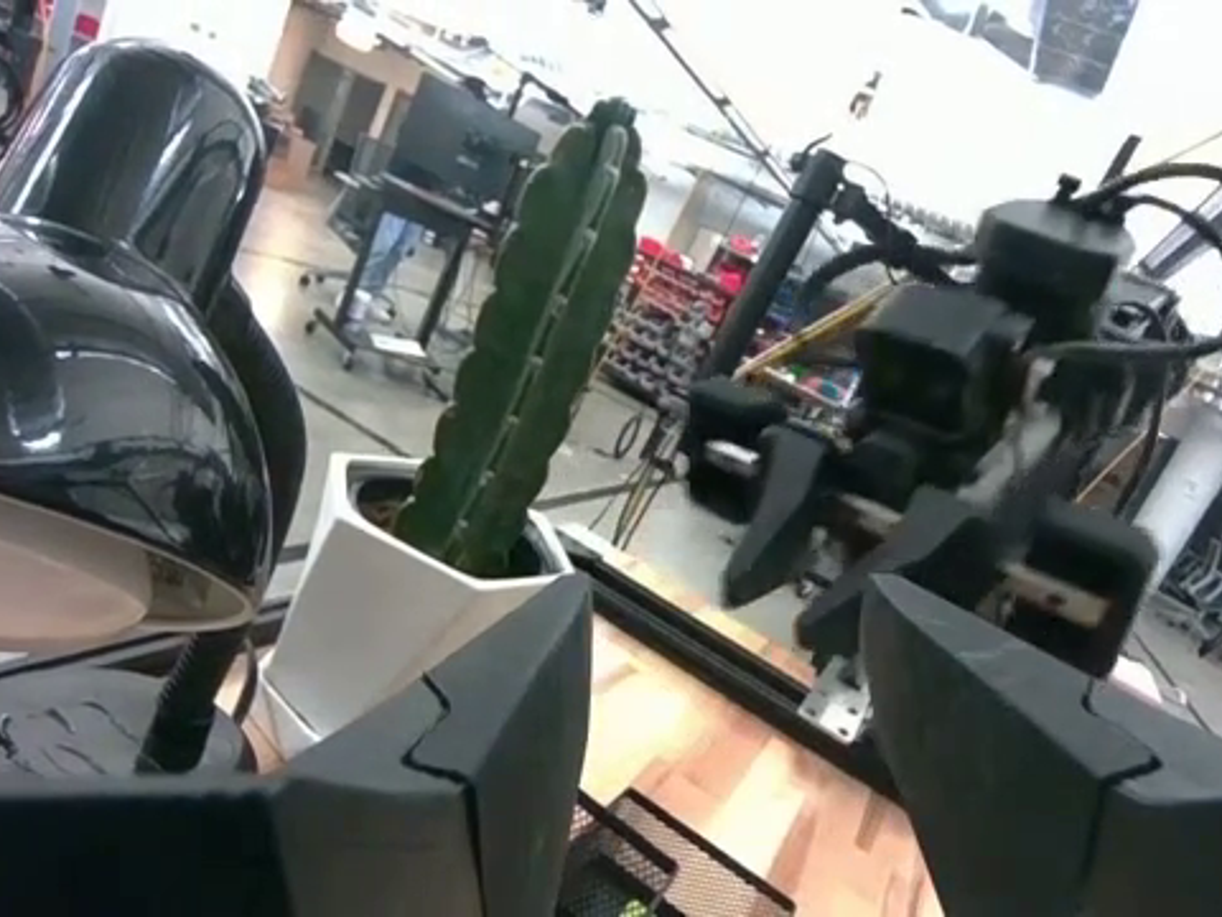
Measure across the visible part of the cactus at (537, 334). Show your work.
Actual size ≈ 6.0 cm
Edge pixels: (481, 313), (595, 357)
Apparent size = √((595 - 481)² + (357 - 313)²) = 122 px
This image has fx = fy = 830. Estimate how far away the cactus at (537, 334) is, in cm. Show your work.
Depth = focal length × actual size / apparent size = 830 × 6.0 / 122 = 40.8 cm
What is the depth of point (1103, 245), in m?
0.320
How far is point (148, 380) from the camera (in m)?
0.192
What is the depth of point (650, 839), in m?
0.482
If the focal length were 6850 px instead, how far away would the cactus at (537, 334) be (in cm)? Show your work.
Depth = focal length × actual size / apparent size = 6850 × 6.0 / 122 = 336.9 cm
